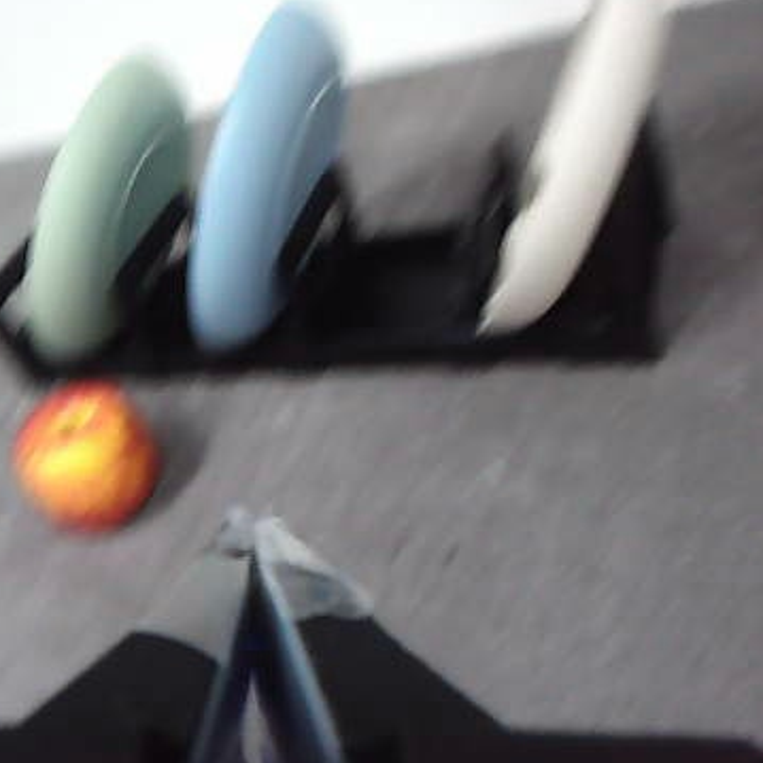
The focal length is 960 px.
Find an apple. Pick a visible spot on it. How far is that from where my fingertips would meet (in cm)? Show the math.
Where the fingertips would meet: at (254, 543), depth ~ 13.4 cm
Apple: at (83, 455), depth ~ 47.0 cm
Forward = object depth - fingertip depth = 47.0 - 13.4 = 33.6 cm
Right of the fingertips ~ -8.4 cm
Down from the fingertips ~ 2.2 cm
Straight-line distance = sqrt(forward**2 + right**2 + down**2) = sqrt(33.6**2 + (-8.4)**2 + 2.2**2) = 34.7 cm
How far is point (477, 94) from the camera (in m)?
0.745
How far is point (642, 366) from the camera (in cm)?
44.9
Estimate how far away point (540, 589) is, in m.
0.378
